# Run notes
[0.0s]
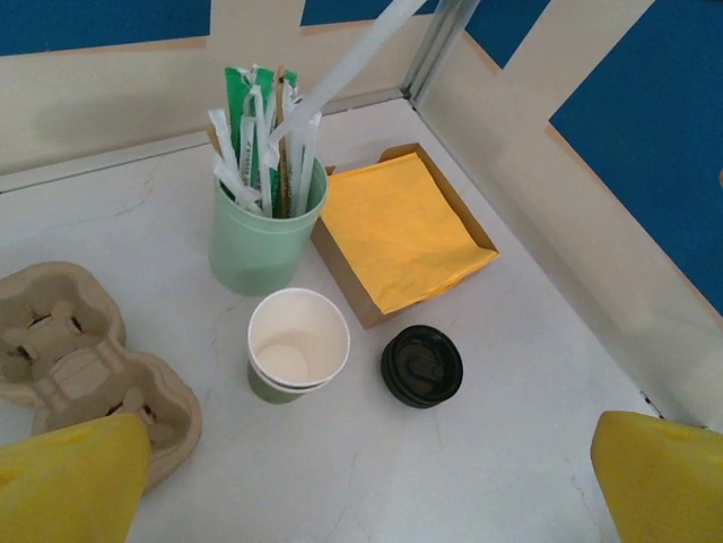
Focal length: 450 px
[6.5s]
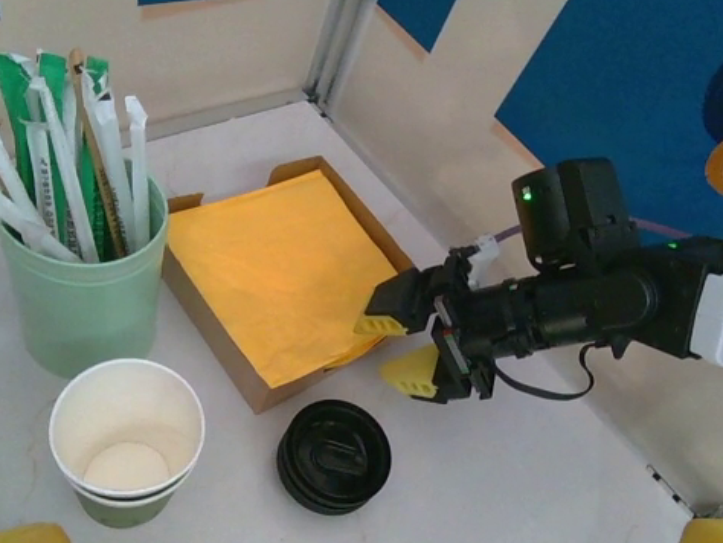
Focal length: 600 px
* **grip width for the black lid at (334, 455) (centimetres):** 9.2
